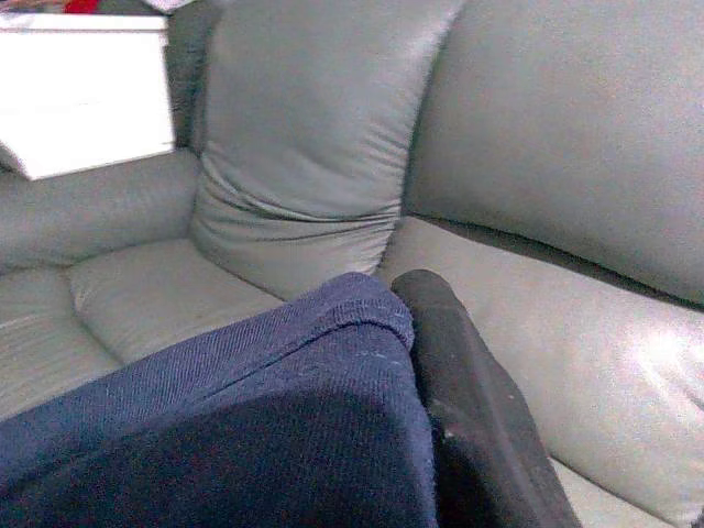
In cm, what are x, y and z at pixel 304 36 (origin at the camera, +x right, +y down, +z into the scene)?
(-7.6, -37.8, 74.0)

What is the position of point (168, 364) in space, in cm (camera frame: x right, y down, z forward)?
(-3.6, 2.1, 8.8)

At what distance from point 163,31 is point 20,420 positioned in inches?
41.88

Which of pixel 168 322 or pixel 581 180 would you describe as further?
pixel 168 322

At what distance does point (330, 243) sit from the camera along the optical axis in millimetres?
784

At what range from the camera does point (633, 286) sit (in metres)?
0.54

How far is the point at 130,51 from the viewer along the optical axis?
91.8cm

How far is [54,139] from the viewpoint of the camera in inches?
34.52

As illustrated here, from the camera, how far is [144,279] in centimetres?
85.4

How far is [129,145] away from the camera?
0.97 metres

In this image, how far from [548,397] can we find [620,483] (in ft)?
0.38

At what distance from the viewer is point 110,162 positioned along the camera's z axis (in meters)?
0.96

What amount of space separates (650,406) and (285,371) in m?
0.57

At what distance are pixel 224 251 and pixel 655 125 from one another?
714 mm

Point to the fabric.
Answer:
(275, 441)

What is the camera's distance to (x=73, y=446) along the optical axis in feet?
0.29

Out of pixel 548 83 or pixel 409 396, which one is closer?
pixel 409 396

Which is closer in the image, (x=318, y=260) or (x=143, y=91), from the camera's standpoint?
(x=318, y=260)
